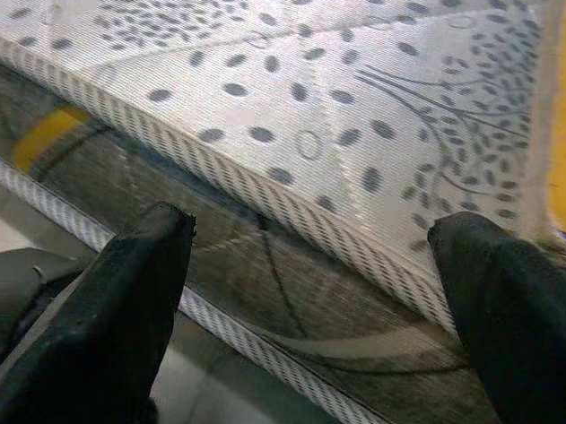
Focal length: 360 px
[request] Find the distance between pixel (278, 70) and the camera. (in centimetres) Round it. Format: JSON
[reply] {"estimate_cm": 14}
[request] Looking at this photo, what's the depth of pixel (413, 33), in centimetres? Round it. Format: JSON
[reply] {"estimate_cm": 15}
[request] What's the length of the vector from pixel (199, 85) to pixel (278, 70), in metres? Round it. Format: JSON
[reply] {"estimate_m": 0.03}
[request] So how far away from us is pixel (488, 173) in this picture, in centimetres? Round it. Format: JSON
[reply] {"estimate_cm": 12}
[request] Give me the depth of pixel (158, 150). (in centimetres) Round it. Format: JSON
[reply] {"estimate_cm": 12}
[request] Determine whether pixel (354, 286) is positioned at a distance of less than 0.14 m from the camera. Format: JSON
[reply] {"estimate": true}
